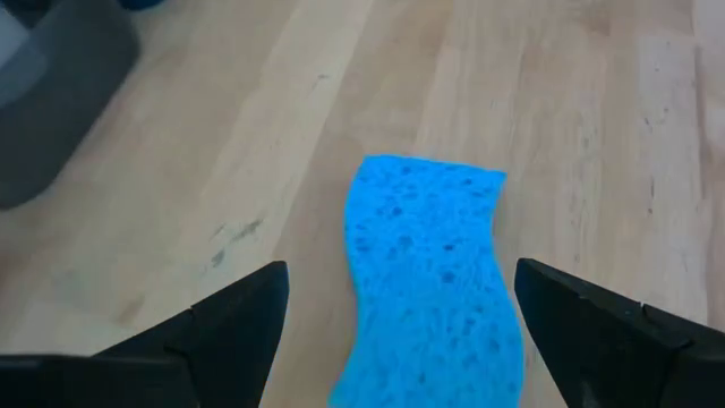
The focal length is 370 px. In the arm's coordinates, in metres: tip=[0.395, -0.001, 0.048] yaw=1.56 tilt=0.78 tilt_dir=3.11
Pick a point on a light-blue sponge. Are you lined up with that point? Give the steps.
Light-blue sponge: at (436, 272)
Where the gripper would land if lowered straight down: (387, 301)
Gap right in the picture: about 0.021 m
Gap up in the picture: about 0.012 m
Picture right, in the arm's axes = (cos(yaw), sin(yaw)) = (cos(1.56), sin(1.56)) = (0.011, 1.000)
Picture up, in the arm's axes = (-sin(yaw), cos(yaw)) = (-1.000, 0.011)
Move = gap right * picture right + gap up * picture up = 0.021 * (0.011, 1.000) + 0.012 * (-1.000, 0.011) = (-0.012, 0.021) m
Target = tip + move = (0.395, -0.001) + (-0.012, 0.021) = (0.383, 0.020) m
Length of the move = sqrt((-0.012)^2 + 0.021^2) = 0.024 m
Lined up (within 0.02 m)? 0.024 >= 0.02, so no
